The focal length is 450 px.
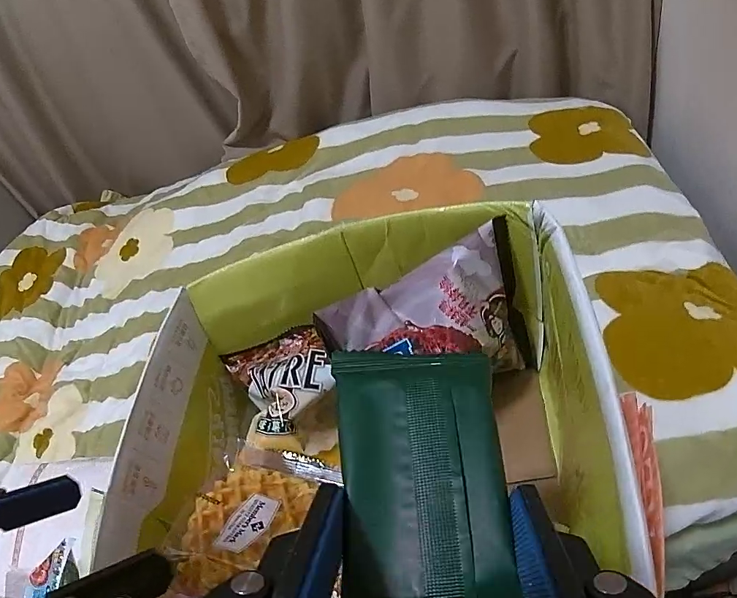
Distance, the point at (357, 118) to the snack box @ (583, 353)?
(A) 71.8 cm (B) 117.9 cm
(B)
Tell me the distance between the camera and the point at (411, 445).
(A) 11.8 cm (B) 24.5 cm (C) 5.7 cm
(A)
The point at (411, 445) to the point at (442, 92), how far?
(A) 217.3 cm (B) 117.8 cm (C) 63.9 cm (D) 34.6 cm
(B)
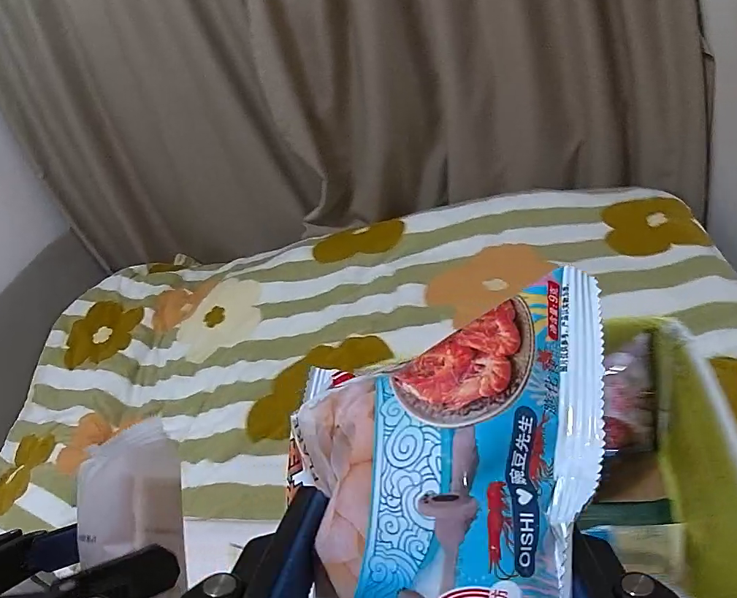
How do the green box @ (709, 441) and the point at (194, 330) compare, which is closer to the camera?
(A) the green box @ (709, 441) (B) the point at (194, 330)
(A)
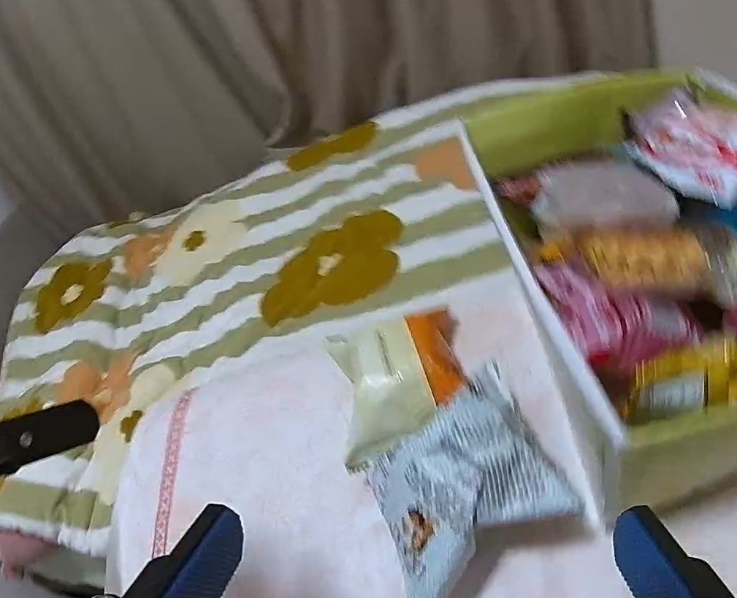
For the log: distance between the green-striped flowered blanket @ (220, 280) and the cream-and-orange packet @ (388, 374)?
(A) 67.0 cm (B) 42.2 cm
(A)
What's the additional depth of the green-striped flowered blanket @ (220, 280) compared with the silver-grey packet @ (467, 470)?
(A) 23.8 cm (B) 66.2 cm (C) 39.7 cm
(B)
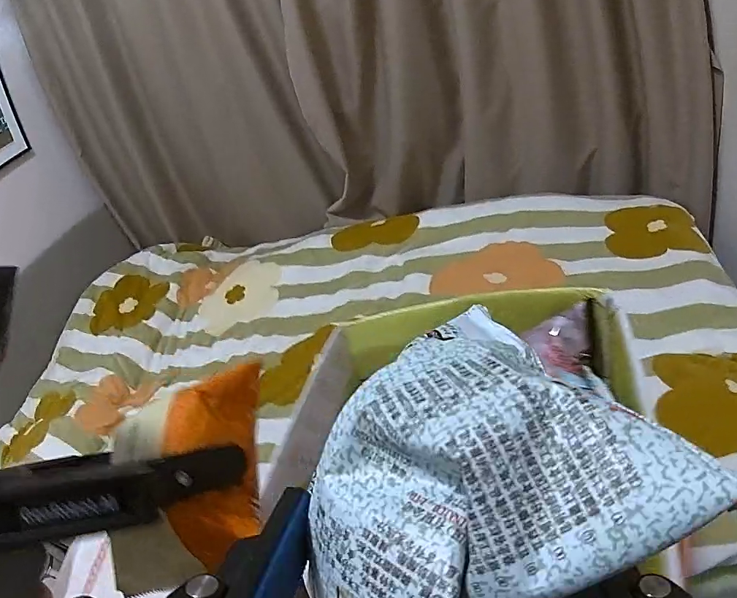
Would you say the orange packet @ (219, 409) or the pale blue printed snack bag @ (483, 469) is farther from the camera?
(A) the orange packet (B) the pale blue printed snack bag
(A)
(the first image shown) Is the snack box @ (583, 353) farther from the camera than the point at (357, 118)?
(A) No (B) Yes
(A)
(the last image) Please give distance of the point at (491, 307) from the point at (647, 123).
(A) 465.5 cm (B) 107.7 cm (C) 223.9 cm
(B)
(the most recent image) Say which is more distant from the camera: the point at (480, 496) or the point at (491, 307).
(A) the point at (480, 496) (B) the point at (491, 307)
(B)
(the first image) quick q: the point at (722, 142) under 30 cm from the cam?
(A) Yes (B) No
(B)
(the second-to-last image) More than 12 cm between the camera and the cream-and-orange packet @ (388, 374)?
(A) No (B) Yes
(B)
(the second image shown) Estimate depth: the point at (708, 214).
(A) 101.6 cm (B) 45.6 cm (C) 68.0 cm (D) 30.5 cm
(A)
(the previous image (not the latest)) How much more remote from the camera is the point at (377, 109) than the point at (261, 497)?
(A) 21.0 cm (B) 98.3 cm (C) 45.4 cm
(B)
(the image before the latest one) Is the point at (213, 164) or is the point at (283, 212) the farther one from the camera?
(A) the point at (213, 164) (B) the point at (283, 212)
(A)
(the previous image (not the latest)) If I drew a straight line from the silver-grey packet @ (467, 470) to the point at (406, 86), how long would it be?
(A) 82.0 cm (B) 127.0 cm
(B)
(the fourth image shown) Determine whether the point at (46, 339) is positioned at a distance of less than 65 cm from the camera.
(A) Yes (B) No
(B)
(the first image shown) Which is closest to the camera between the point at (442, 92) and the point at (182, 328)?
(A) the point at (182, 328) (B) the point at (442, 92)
(A)
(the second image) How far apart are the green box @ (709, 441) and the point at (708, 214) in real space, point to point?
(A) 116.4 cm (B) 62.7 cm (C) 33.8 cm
(A)
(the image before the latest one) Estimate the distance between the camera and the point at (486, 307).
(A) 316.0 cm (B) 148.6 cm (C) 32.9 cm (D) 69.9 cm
(C)
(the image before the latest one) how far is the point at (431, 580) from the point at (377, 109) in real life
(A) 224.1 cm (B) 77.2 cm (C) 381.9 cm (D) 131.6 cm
(D)
